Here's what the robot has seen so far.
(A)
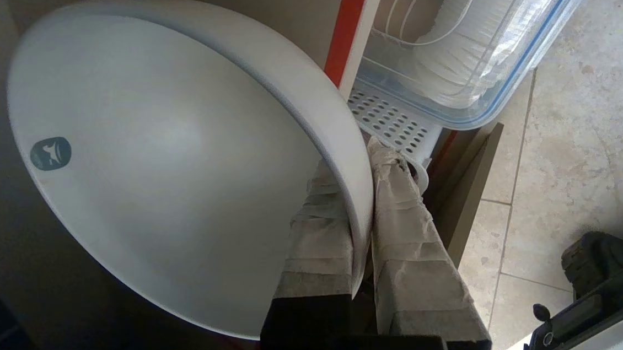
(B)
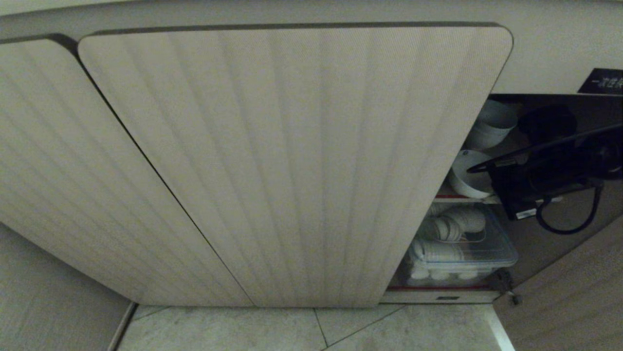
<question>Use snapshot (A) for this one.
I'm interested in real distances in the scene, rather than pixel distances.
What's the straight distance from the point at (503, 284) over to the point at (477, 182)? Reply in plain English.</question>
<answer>Approximately 49.0 cm.</answer>
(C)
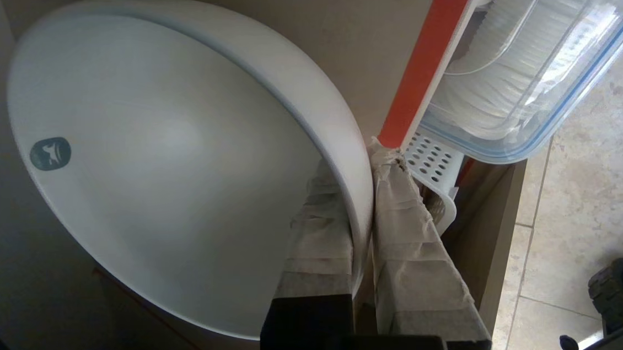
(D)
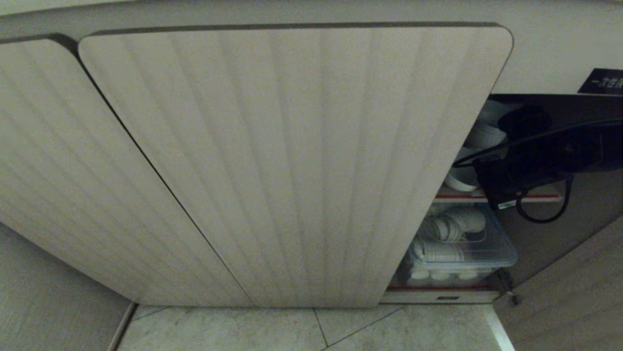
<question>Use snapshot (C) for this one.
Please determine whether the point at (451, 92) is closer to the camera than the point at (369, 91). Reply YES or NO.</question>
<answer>NO</answer>
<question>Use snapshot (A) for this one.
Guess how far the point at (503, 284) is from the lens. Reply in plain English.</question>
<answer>It's about 77.6 cm away.</answer>
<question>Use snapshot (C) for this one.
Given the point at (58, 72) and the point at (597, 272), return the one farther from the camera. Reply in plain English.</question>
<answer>the point at (597, 272)</answer>
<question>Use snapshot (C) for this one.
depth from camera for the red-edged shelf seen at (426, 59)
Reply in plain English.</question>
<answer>About 11.2 cm.</answer>
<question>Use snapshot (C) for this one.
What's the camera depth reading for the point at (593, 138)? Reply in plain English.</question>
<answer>Its depth is about 52.1 cm.</answer>
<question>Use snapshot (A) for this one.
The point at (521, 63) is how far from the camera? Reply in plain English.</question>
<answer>The camera is 28.2 cm from the point at (521, 63).</answer>
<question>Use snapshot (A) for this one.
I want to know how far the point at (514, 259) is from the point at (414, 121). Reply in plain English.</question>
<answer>Somewhere around 45.2 cm.</answer>
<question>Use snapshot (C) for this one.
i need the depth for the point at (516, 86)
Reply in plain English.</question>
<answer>28.0 cm, roughly.</answer>
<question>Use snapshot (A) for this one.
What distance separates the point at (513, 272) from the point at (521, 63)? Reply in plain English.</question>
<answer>Looks like 61.7 cm.</answer>
